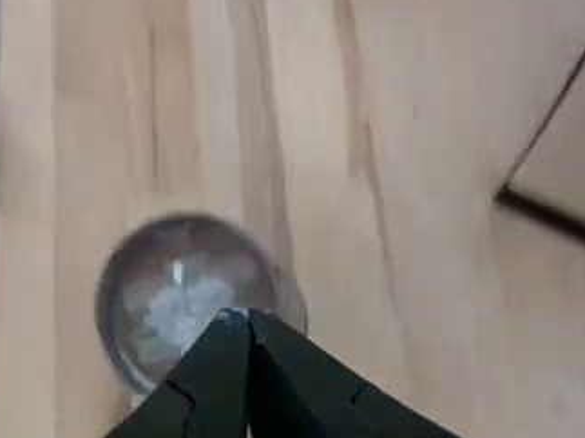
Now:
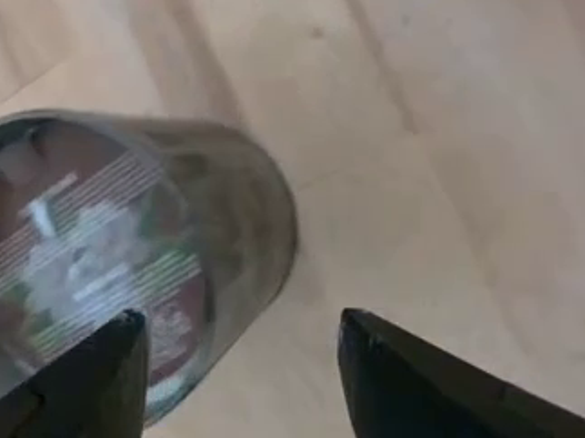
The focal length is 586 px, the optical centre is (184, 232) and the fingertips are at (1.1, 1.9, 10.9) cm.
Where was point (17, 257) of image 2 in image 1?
[151, 290]
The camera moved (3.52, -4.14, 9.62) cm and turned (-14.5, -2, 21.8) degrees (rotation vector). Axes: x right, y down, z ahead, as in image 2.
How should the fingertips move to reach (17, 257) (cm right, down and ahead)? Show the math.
Match in image 1: (151, 290)
Lens distortion: small
Without the rotation = (151, 290) rotated by (14.5, 2, -21.8) degrees = (167, 149)
Disparity in x = 167 - 17 = 150 px
Pixels from centre = 167 - 184 = -17 px
Depth = (focal length · move right - pixels from centre · move ahead) / disparity = (586 · 3.52 - (-17) · 9.62) / 150 = (2062.72 - (-163.54)) / 150 = 2226.26 / 150 = 14.8 cm
Right of the camera = (x - centre x) · depth / focal length = (17 - 184) · 14.8 / 586 = -4.2 cm
Down from the camera = (y - centre y) · depth / focal length = (257 - 232) · 14.8 / 586 = 0.6 cm
Offset = (right, down, depth) - fingertips = (-4.2, 0.6, 14.8) - (1.1, 1.9, 10.9) = (-5.3, -1.3, 3.9) cm
Would closing now pinch that exact spot? no
